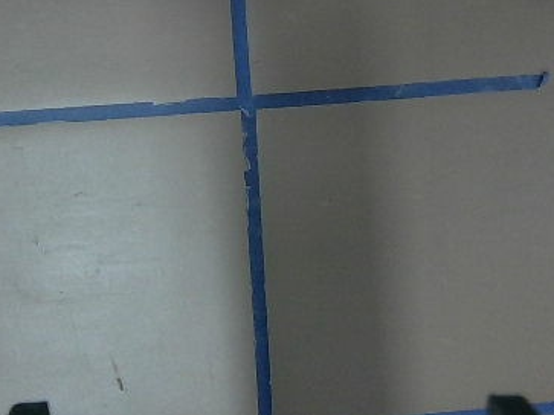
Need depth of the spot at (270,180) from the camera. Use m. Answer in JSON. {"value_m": 0.488}
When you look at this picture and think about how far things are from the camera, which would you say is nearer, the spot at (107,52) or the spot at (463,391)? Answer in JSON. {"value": "spot at (107,52)"}
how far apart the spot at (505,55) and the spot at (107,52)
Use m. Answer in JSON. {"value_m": 0.268}
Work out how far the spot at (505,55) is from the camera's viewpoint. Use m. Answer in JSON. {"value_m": 0.488}
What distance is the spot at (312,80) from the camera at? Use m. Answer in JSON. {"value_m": 0.477}
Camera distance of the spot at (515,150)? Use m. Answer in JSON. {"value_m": 0.502}
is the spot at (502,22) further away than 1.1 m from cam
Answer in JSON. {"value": false}
